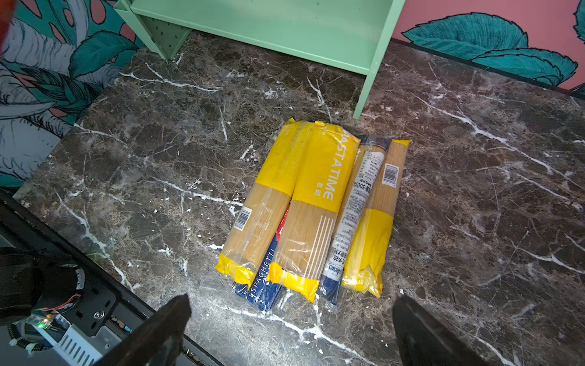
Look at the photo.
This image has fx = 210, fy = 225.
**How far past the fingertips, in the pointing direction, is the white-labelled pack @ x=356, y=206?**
~22.0 centimeters.

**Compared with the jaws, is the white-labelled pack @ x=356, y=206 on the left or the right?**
Right.

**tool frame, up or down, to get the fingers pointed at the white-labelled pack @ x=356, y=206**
Down.

